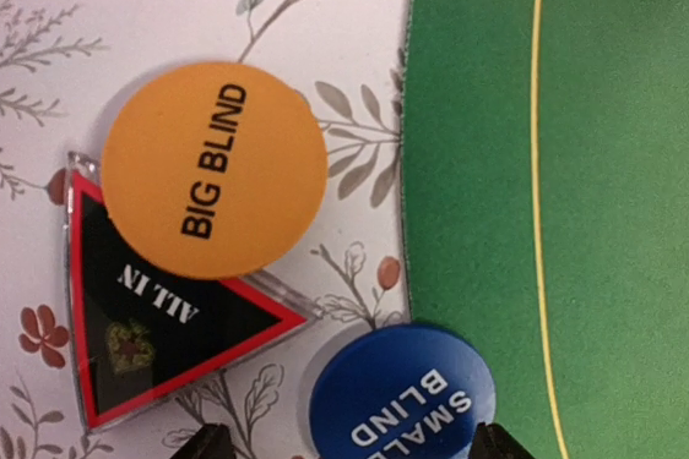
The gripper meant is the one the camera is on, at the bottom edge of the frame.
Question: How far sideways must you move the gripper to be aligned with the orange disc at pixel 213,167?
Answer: The side-to-side move that centers the gripper on the orange disc at pixel 213,167 is 0.029 meters to the left.

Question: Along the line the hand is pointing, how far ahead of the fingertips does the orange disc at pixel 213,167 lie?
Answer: The forward distance from the fingertips along the gripper's axis to the orange disc at pixel 213,167 is 0.018 meters.

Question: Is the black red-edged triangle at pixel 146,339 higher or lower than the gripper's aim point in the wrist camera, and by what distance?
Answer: The vertical component of the black red-edged triangle at pixel 146,339's offset from the gripper axis, in the wrist image, is 0.032 meters up.

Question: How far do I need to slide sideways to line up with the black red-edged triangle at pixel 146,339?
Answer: Relative to the jaws, the side-to-side position of the black red-edged triangle at pixel 146,339 is 0.044 meters to the left.

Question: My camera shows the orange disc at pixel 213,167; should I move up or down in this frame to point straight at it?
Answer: Aiming the end effector at the orange disc at pixel 213,167 requires, in the camera image, a move up.

